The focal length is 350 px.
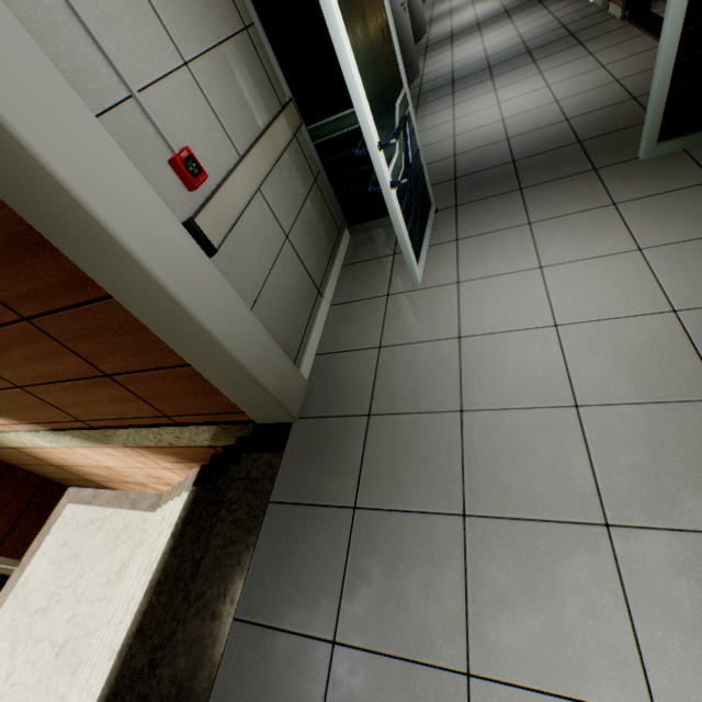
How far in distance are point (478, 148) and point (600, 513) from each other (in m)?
3.46

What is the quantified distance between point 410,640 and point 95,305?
1911mm

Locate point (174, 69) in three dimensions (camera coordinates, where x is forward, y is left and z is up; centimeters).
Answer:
(161, 81, 129)

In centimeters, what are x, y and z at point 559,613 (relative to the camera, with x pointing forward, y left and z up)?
(118, -70, -88)

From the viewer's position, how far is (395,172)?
6.96ft

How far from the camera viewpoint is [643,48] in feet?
11.7

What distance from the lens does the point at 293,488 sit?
186cm

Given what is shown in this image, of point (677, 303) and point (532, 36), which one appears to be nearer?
point (677, 303)

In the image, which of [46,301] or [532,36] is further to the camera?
[532,36]

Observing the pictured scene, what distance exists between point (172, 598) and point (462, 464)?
1.91 metres

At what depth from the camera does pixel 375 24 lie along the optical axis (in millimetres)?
1963

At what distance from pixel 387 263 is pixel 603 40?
13.4 ft

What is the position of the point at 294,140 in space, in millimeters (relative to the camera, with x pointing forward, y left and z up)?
(2592, 417, 1551)

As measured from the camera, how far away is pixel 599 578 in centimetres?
120

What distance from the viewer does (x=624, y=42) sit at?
12.5ft

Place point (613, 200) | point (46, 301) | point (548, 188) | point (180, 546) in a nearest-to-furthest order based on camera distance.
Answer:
point (46, 301) < point (613, 200) < point (180, 546) < point (548, 188)

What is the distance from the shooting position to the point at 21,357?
2.16 meters

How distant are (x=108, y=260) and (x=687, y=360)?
95.5 inches

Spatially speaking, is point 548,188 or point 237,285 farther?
point 548,188

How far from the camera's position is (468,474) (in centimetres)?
157

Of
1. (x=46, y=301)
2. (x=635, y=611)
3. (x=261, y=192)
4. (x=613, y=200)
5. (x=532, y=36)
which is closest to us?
(x=635, y=611)

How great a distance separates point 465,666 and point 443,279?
2.05 meters

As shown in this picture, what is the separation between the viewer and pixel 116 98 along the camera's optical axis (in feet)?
4.37
